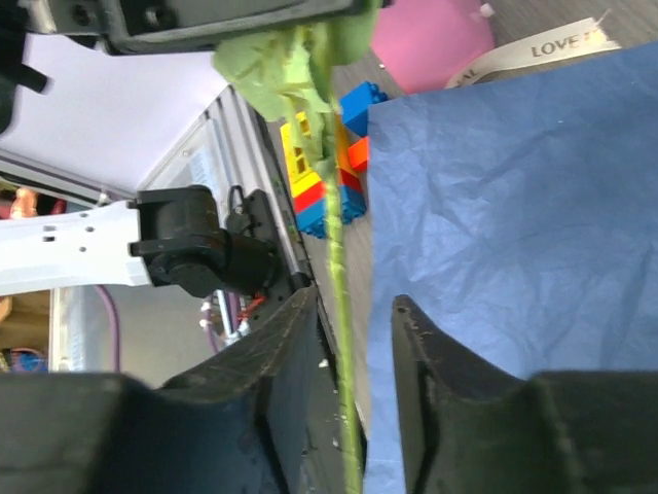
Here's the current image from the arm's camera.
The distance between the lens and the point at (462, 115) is 0.356 meters.
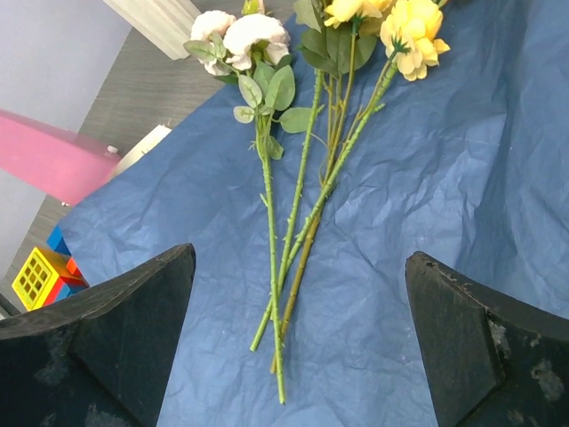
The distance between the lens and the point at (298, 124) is 0.404 meters.
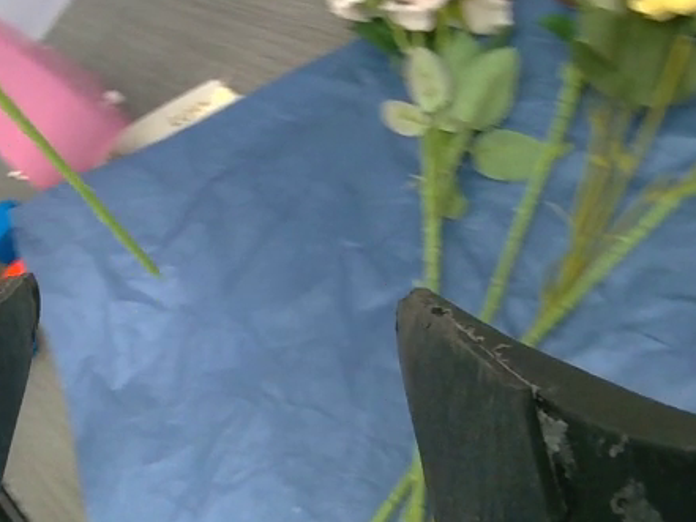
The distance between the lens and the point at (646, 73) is 0.359 meters.
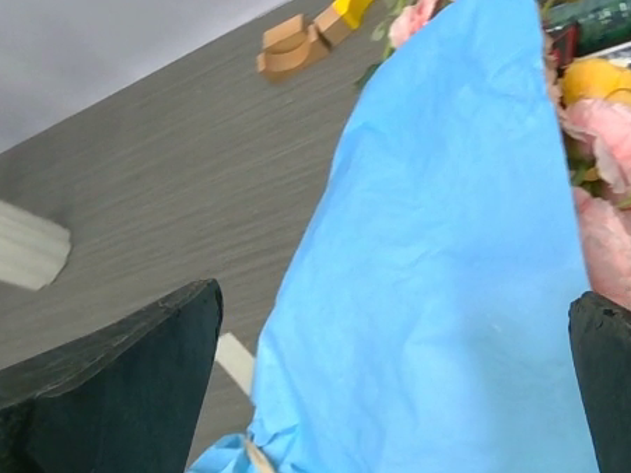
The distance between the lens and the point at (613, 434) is 0.110 meters.
